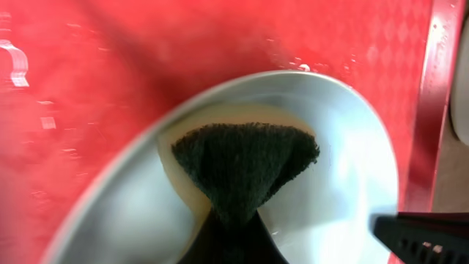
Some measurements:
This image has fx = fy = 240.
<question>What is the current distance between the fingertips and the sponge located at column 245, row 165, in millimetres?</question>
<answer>About 27 mm.</answer>
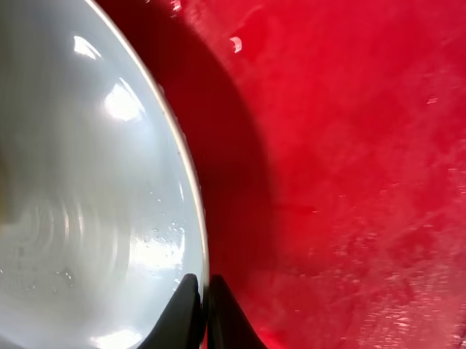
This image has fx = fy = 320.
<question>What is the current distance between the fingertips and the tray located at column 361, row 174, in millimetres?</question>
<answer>About 57 mm.</answer>
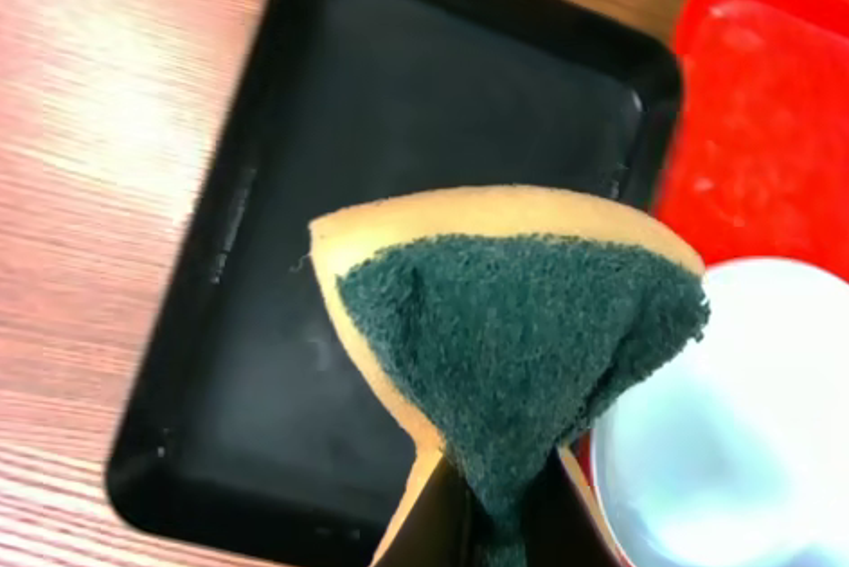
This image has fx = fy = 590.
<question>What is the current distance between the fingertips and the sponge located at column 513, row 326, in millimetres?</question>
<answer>About 30 mm.</answer>
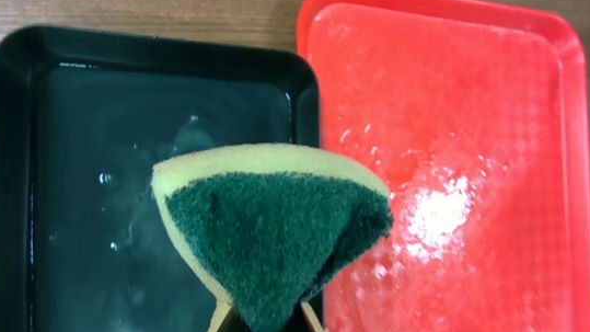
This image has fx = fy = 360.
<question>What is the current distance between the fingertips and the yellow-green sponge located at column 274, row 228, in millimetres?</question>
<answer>About 31 mm.</answer>
